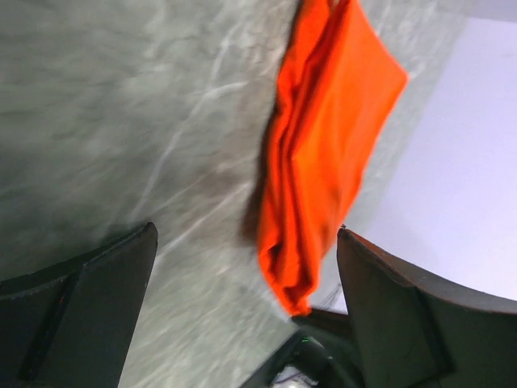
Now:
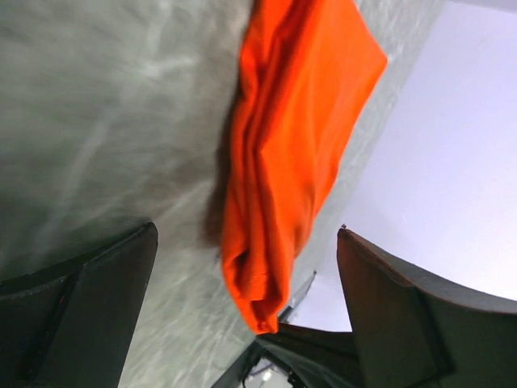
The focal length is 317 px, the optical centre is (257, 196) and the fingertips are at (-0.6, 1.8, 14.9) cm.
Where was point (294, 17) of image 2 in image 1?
[322, 46]
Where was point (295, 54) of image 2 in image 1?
[322, 76]
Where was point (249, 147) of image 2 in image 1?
[283, 154]
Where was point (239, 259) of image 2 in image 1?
[274, 250]
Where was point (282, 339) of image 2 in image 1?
[313, 320]
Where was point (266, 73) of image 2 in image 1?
[298, 93]
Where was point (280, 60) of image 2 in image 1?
[310, 82]
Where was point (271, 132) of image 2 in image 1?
[301, 141]
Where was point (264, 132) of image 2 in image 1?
[296, 142]
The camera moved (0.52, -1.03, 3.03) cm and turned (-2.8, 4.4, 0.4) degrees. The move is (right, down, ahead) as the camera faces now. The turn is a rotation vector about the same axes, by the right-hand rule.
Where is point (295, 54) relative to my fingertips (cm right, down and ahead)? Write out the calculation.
In image 1: (322, 76)
Lens distortion: small
With the camera's turn undone = (322, 76) rotated by (2.8, -4.4, -0.4) degrees = (297, 59)
Disparity in y = 59 - 54 = 5 px, too small to triangulate
Depth: about 13.7 cm
Right of the camera = (x - centre x) * depth / focal length = (295 - 257) * 13.7 / 317 = 1.6 cm
Down from the camera = (y - centre y) * depth / focal length = (54 - 196) * 13.7 / 317 = -6.1 cm
From the fingertips = (right, down, depth) - fingertips = (1.6, -6.1, 13.7) - (-0.6, 1.8, 14.9) = (2.2, -7.9, -1.2) cm
Between the fingers? no
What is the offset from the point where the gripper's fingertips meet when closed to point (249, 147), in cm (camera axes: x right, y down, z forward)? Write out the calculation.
In image 1: (283, 154)
Lens distortion: small
With the camera's turn undone = (283, 154) rotated by (2.8, -4.4, -0.4) degrees = (258, 138)
Disparity in x = 258 - 249 = 9 px, too small to triangulate
Depth: about 14.9 cm
Right of the camera = (x - centre x) * depth / focal length = (249 - 257) * 14.9 / 317 = -0.4 cm
Down from the camera = (y - centre y) * depth / focal length = (147 - 196) * 14.9 / 317 = -2.3 cm
From the fingertips = (right, down, depth) - fingertips = (-0.4, -2.3, 14.9) - (-0.6, 1.8, 14.9) = (0.2, -4.1, 0.0) cm
Between the fingers? no
